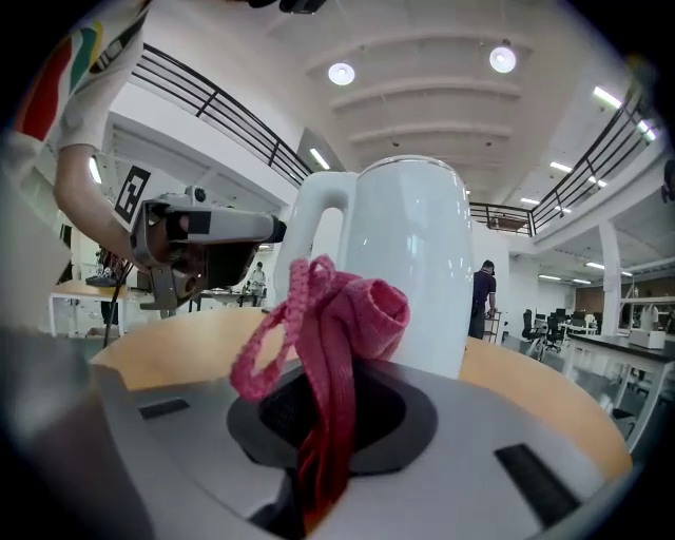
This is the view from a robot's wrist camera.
Input: Tell me the distance between the camera and pixel (x=228, y=166). Report lengths in metres.
Output: Its depth is about 1.89 m.
Input: Judging from the image, how far is pixel (x=286, y=150) from pixel (x=261, y=173)? Report lengths in metres.
Output: Around 1.11 m, point to point.
Input: I'd like the distance from the camera to pixel (x=261, y=132). Report lengths in metres.
Output: Approximately 2.30 m.
Input: What depth would a depth sensor at the camera report for pixel (x=412, y=142)? Report lengths in metres.
Output: Somewhere near 4.62 m.
Input: In terms of depth, which comes first from the camera: pixel (x=245, y=173) or pixel (x=354, y=149)?
Output: Pixel (x=245, y=173), by the look of it.
